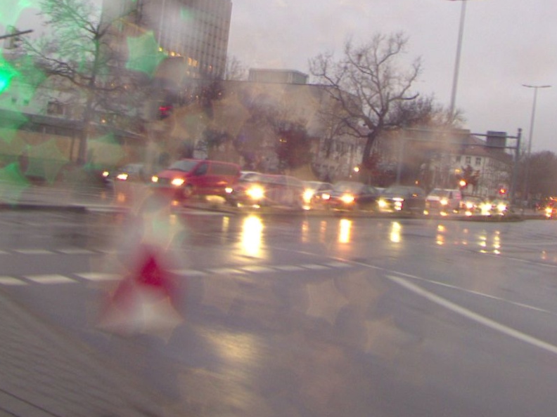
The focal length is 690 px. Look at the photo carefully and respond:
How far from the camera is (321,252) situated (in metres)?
13.8

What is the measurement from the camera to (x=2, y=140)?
52.5m

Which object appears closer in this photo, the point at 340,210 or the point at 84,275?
the point at 84,275

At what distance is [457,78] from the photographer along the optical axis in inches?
1561

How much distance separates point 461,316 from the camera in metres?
9.18

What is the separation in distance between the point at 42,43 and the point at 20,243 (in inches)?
1463

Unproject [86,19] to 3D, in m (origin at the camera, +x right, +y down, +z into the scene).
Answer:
(-13.19, -12.55, 46.72)

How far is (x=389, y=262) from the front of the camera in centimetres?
1327

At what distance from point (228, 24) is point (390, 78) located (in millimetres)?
74826

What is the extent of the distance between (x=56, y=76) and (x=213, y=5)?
44628 mm

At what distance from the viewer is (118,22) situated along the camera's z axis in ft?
160

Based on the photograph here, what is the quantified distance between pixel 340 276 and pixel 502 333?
2.95 meters

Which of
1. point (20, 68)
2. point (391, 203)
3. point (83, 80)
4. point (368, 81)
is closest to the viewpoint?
point (391, 203)

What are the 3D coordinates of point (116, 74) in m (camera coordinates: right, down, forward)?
(-10.35, -8.25, 43.46)

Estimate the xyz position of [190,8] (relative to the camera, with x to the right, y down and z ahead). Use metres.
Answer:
(-0.47, -1.03, 3.63)

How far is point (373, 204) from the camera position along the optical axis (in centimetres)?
3354

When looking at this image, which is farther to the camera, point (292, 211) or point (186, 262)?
point (292, 211)

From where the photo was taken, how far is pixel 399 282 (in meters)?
11.2

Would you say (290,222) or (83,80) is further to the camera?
(83,80)

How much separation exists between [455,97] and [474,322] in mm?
32690

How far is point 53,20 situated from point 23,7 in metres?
42.3

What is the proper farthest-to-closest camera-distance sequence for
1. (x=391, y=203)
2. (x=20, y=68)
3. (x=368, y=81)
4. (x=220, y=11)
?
(x=368, y=81) > (x=20, y=68) > (x=391, y=203) > (x=220, y=11)

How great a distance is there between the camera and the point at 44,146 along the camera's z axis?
56.5 metres
